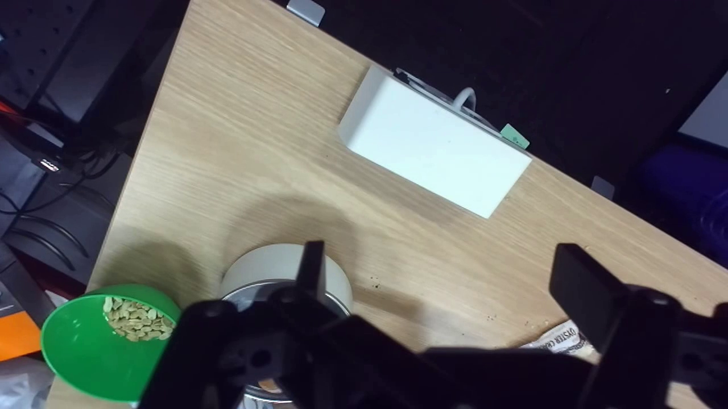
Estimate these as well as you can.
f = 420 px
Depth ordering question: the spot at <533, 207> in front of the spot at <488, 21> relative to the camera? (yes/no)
Yes.
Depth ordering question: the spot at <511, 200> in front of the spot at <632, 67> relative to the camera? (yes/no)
Yes.
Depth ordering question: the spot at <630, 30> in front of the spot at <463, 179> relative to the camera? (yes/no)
No.
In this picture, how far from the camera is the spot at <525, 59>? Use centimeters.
114.8
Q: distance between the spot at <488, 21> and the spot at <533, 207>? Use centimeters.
78.5
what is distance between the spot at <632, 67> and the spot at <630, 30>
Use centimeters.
10.0
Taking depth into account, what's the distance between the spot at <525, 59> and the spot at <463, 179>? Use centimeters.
89.2
